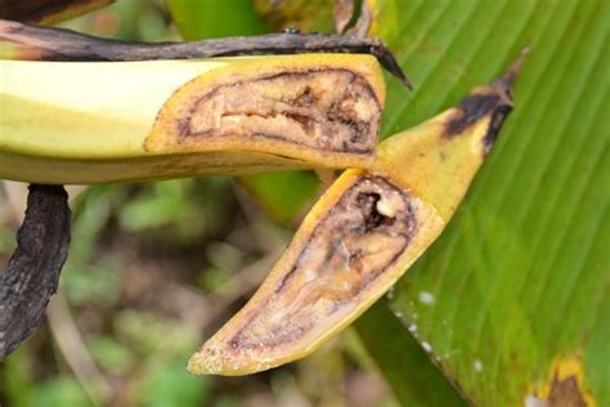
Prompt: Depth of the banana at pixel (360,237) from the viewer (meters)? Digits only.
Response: 0.413

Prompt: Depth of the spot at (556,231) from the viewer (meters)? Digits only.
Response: 0.486

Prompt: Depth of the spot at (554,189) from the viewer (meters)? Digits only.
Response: 0.486

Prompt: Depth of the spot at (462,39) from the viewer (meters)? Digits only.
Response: 0.490

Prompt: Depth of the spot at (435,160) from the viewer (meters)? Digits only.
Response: 0.442

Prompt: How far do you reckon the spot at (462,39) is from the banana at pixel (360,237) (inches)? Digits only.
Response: 4.3

